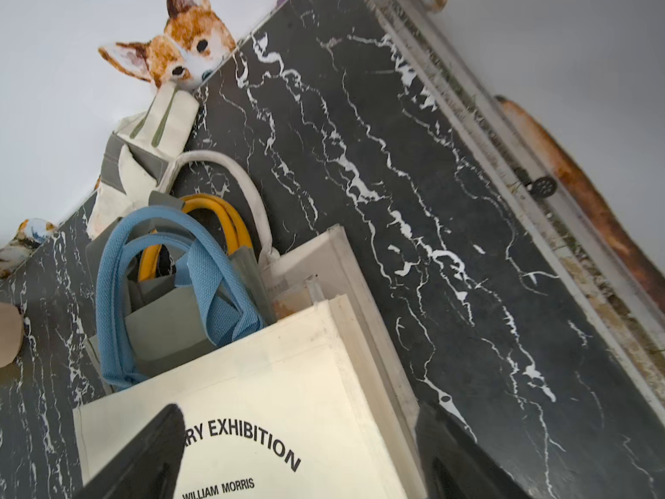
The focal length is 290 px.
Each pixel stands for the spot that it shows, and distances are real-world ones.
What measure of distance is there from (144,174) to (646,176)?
476 millimetres

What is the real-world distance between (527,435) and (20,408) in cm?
72.7

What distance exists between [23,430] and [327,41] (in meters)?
0.729

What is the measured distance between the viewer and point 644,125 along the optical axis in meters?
0.189

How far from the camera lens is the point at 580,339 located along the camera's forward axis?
231 mm

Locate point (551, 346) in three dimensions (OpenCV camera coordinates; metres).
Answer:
(0.162, 0.068, 0.235)

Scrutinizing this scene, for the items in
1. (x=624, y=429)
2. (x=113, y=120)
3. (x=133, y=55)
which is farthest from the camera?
(x=113, y=120)

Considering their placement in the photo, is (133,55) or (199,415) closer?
(199,415)

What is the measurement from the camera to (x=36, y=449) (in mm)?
417

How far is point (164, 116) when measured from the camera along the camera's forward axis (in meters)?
0.370

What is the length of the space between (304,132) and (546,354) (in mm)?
288

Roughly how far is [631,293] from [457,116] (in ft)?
0.595

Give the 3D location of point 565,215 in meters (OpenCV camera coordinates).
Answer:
(0.182, -0.025, 0.250)

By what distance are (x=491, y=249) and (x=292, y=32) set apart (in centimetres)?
31.5

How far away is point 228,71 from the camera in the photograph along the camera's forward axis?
1.221 feet

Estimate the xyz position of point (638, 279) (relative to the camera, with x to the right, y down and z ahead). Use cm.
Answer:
(21.9, 2.0, 23.5)

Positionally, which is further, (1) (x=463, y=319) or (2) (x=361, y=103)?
(2) (x=361, y=103)

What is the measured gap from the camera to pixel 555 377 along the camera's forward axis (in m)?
0.232

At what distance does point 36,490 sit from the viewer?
40.5cm

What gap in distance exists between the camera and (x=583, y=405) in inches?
8.87

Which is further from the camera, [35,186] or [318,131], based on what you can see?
[35,186]

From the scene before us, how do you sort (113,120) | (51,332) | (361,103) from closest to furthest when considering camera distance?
1. (361,103)
2. (113,120)
3. (51,332)

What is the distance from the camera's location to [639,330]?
22.8cm
